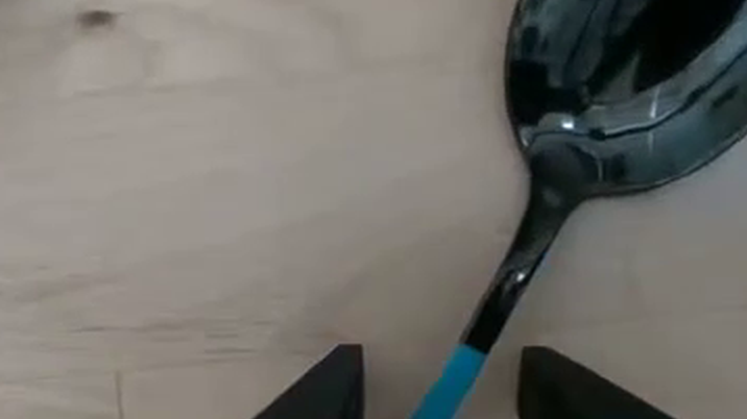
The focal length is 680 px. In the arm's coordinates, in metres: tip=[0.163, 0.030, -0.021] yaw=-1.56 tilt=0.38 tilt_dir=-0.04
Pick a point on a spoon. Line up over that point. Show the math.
Spoon: at (685, 21)
Where the gripper would land: (439, 368)
Gap right in the image ≈ 0.035 m
Gap up in the image ≈ 0.053 m
Image right, in the arm's axes = (cos(yaw), sin(yaw)) = (cos(-1.56), sin(-1.56)) = (0.011, -1.000)
Image up, in the arm's axes = (-sin(yaw), cos(yaw)) = (1.000, 0.011)
Move = gap right × image right + gap up × image up = 0.035 × (0.011, -1.000) + 0.053 × (1.000, 0.011) = (0.053, -0.034) m
New position = tip + move = (0.163, 0.030) + (0.053, -0.034) = (0.216, -0.004) m
Distance to move = √(0.053² + (-0.034)²) = 0.063 m
Lined up already (within 0.02 m)? 0.063 ≥ 0.02, so no
